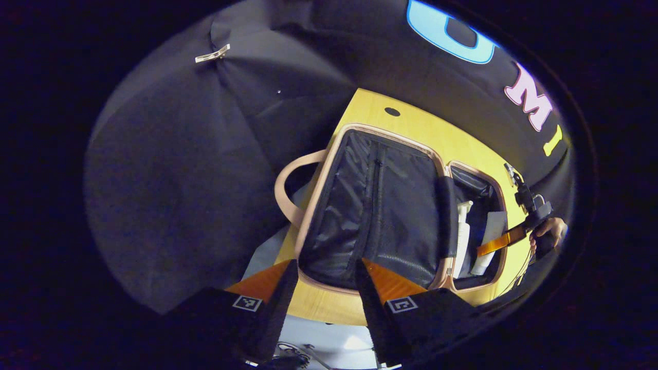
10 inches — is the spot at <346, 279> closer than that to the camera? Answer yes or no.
Yes
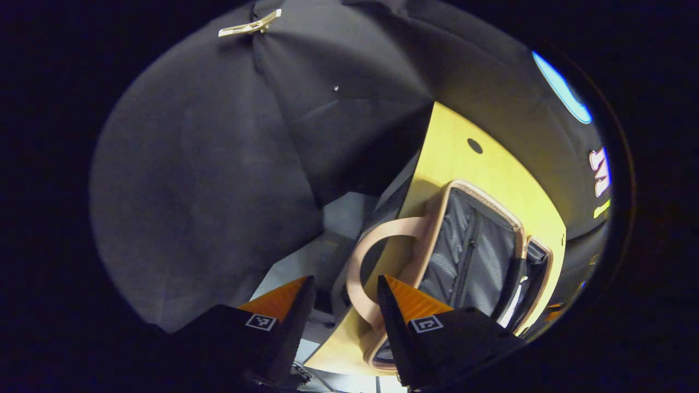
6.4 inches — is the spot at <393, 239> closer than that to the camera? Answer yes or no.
No
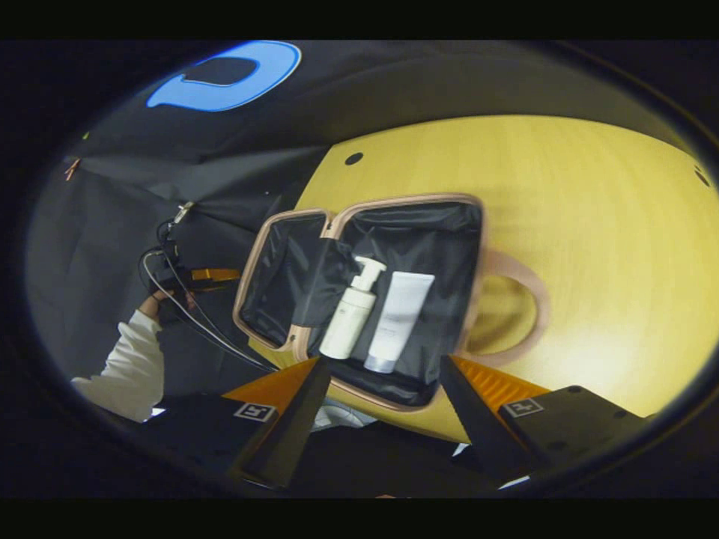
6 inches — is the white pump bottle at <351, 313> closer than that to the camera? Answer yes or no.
No
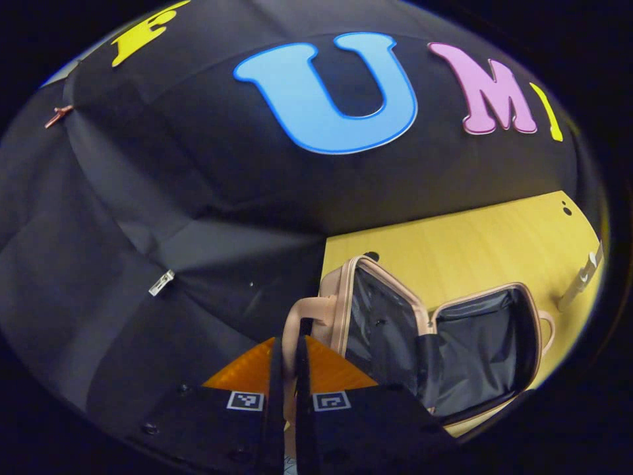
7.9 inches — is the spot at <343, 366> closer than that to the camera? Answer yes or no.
Yes
